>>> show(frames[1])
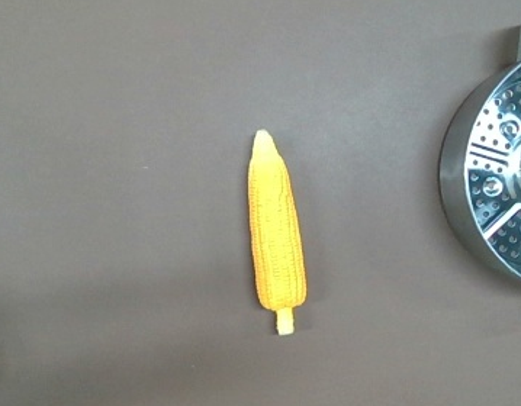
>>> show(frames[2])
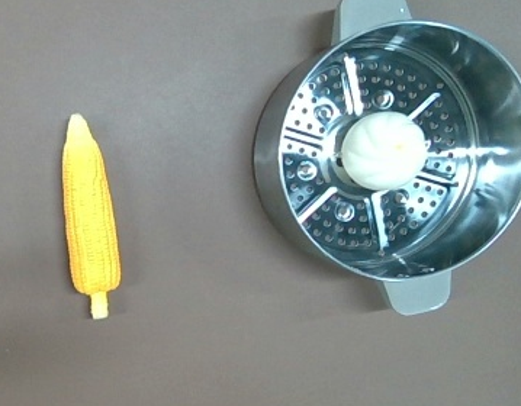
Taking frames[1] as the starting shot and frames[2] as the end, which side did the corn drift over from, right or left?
right

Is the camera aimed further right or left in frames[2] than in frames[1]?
right

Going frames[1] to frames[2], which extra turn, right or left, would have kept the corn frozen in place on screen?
left

